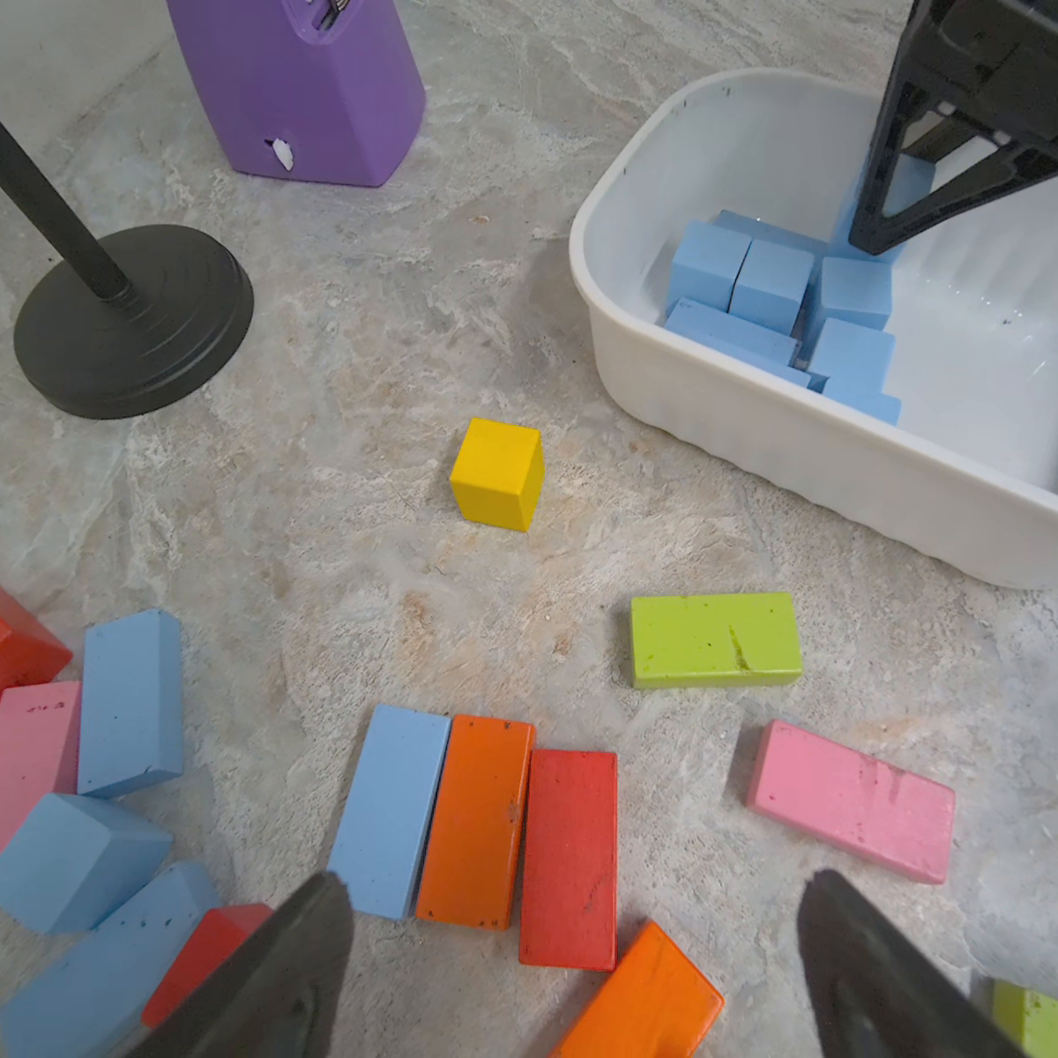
[INFO] the coloured block at pixel (570,851) width estimate: 2.9 centimetres
[INFO] farther from camera (the table at pixel (305,511) vs the coloured block at pixel (570,851)): the table
